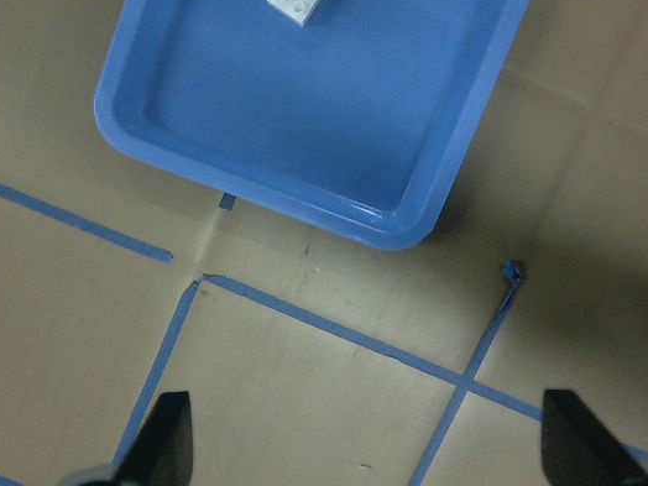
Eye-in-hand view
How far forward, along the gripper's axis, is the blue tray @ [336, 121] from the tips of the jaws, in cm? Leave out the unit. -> 29.3
